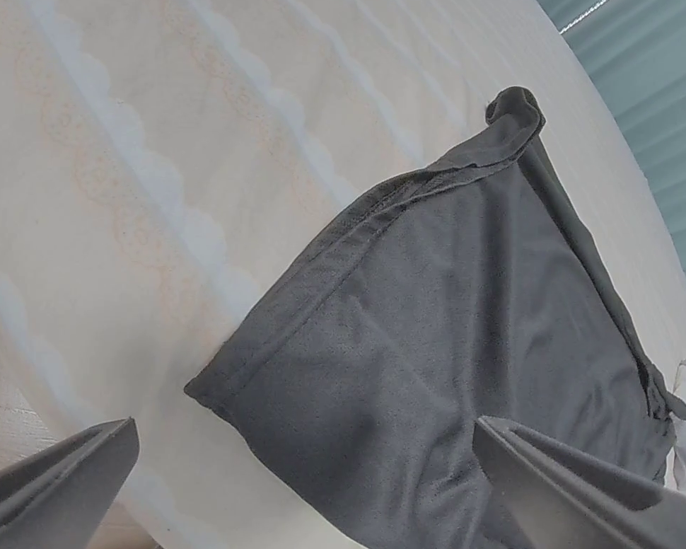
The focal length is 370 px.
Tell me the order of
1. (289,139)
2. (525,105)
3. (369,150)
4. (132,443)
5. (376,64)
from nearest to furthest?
(132,443), (289,139), (369,150), (376,64), (525,105)

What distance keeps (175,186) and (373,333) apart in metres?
0.106

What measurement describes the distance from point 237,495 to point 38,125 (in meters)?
0.160

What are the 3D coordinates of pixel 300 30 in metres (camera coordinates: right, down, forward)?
(-0.024, -0.152, 0.200)

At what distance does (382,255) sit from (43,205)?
0.492 ft

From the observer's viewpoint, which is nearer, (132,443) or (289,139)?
(132,443)

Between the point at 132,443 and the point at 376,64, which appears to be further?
the point at 376,64

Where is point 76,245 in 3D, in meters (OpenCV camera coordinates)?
(-0.093, -0.009, 0.108)

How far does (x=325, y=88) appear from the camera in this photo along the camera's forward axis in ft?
0.642

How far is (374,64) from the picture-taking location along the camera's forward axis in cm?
23.4

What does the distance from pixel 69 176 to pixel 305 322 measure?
0.109m

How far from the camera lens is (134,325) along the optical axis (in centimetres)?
11.4

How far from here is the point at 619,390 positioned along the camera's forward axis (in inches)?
13.57

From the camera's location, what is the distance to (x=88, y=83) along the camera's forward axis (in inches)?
4.62

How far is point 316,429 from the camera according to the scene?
0.140 meters

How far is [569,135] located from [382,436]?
1.827ft

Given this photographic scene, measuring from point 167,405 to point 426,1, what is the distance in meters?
0.445

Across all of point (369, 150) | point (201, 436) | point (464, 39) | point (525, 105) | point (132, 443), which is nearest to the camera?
point (132, 443)

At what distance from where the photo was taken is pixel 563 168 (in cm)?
41.9

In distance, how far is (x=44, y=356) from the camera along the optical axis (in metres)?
0.102

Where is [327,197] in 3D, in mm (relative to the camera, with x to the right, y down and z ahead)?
(-8, -38, 175)

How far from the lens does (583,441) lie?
266mm

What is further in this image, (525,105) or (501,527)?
(525,105)
